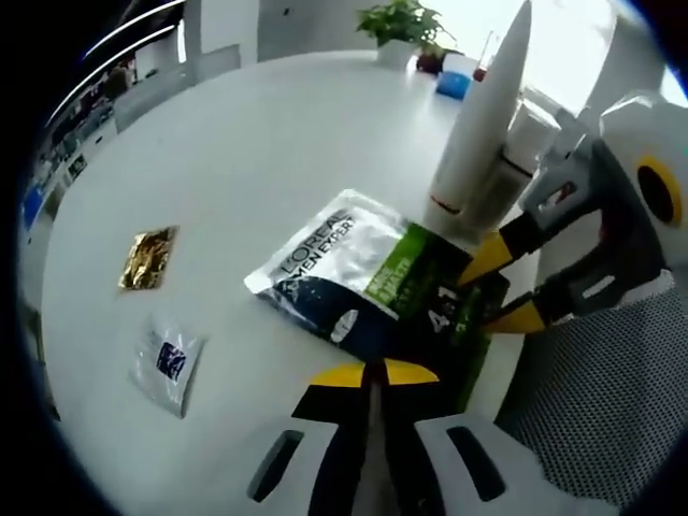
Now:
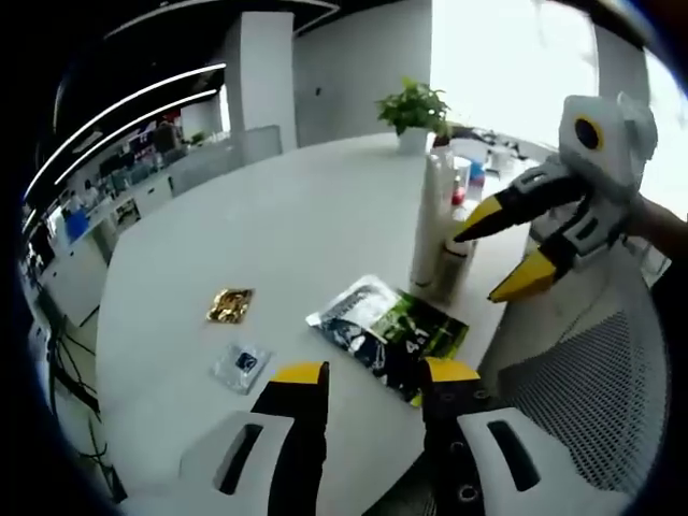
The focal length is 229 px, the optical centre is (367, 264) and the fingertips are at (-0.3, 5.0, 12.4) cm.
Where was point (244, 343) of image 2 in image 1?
[165, 325]
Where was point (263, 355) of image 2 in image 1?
[193, 345]
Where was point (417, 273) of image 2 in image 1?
[448, 188]
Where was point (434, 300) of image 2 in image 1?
[460, 235]
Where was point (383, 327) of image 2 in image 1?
[386, 288]
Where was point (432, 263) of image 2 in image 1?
[476, 178]
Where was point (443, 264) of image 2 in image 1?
[492, 181]
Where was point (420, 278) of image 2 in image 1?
[452, 198]
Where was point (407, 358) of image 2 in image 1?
[432, 341]
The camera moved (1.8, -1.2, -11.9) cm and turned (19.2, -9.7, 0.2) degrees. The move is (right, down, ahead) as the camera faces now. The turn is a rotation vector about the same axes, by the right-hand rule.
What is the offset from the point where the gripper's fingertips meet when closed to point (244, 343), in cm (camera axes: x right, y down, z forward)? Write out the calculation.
In image 1: (165, 325)
Lens distortion: large, but it mostly cancels out here
Corrected for the turn = (165, 325) rotated by (-19.2, 9.7, -0.2) degrees = (202, 404)
Disparity in y = 404 - 343 = 61 px
Pixels from centre = 404 - 264 = 140 px
Depth = (focal length × move down - pixels from centre × move ahead) / disparity = (229 × (-1.2) - 140 × (-11.9)) / 61 = (-274.8 - (-1666)) / 61 = 1391.2 / 61 = 22.8 cm
Right of the camera ≈ -14.3 cm
Down from the camera ≈ 9.2 cm
Offset = (right, down, depth) - fingertips = (-14.3, 9.2, 22.8) - (-0.3, 5.0, 12.4) = (-14.0, 4.2, 10.4) cm
Would closing now pinch that exact spot? no
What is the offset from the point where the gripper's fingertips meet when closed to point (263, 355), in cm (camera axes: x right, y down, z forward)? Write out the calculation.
In image 1: (193, 345)
Lens distortion: large, but it mostly cancels out here
Corrected for the turn = (193, 345) rotated by (-19.2, 9.7, -0.2) degrees = (223, 431)
Disparity in y = 431 - 355 = 76 px
Pixels from centre = 431 - 264 = 167 px
Depth = (focal length × move down - pixels from centre × move ahead) / disparity = (229 × (-1.2) - 167 × (-11.9)) / 76 = (-274.8 - (-1987.3)) / 76 = 1712.5 / 76 = 22.5 cm
Right of the camera ≈ -11.7 cm
Down from the camera ≈ 10.4 cm
Offset = (right, down, depth) - fingertips = (-11.7, 10.4, 22.5) - (-0.3, 5.0, 12.4) = (-11.4, 5.4, 10.1) cm
Would closing now pinch that exact spot? no
